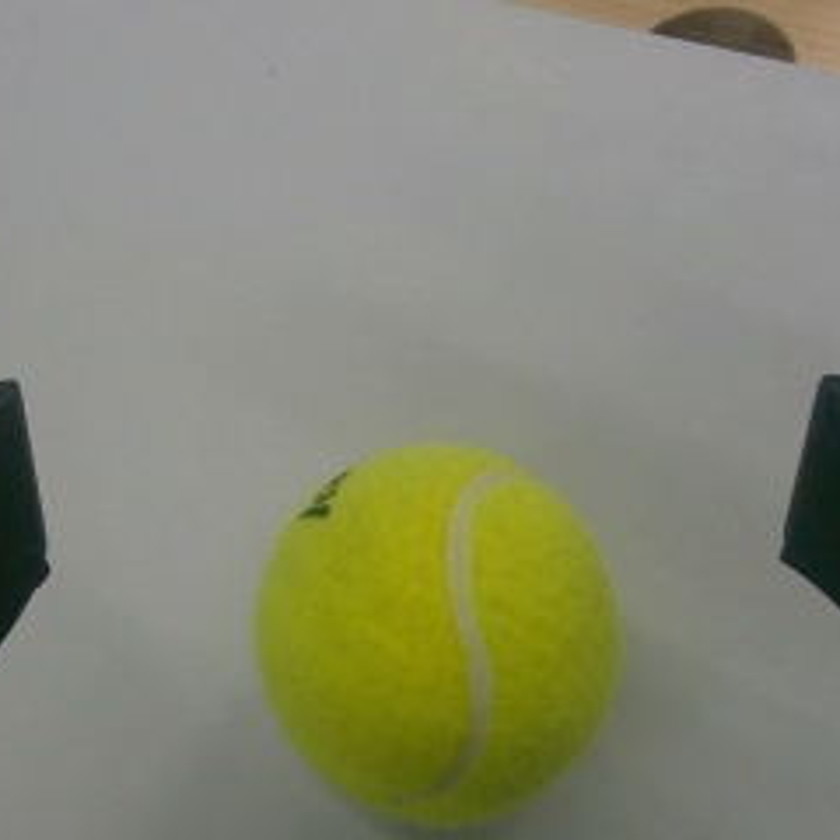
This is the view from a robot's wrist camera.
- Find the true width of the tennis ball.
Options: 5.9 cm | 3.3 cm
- 5.9 cm
